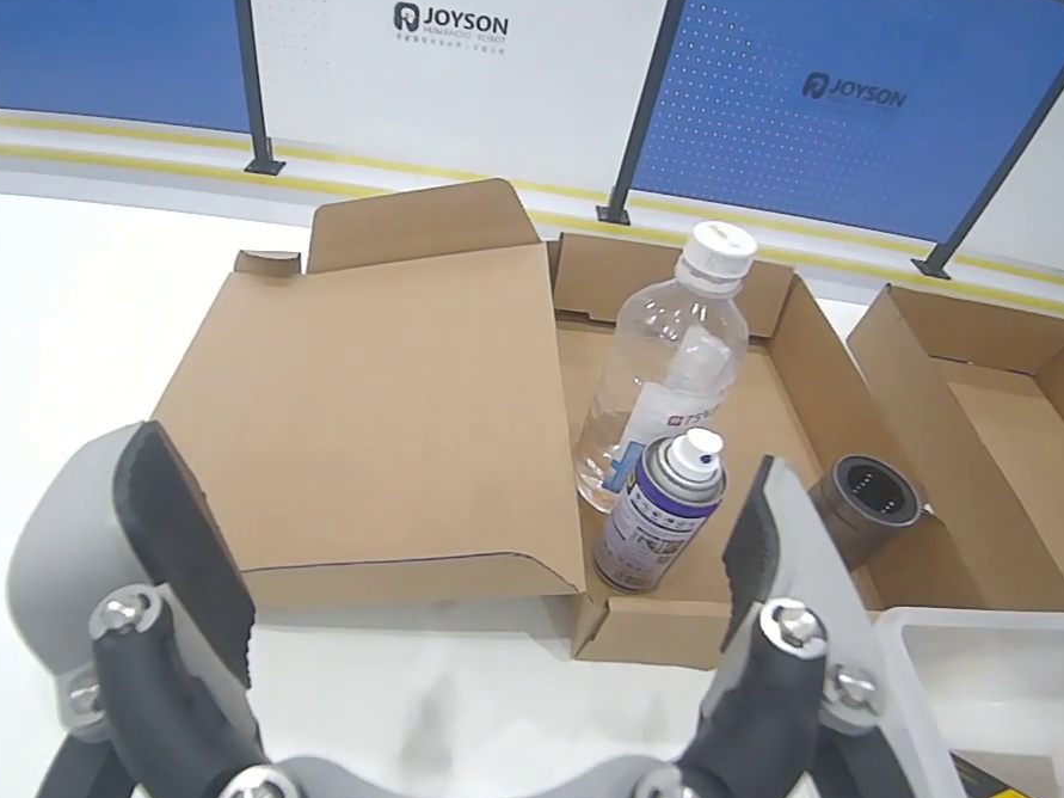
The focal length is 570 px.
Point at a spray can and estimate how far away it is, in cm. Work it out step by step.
Location: (662, 511)
Edge pixels: (625, 485), (699, 530)
Size in the image = √((699 − 625)² + (530 − 485)²) = 87 px
Actual size ≈ 4.1 cm
Distance from the camera = focal length × actual size ÷ size in the image = 570 × 4.1 ÷ 87 = 26.9 cm
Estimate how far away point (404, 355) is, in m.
0.393
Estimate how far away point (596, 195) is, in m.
2.347
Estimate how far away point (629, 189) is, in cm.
231.2
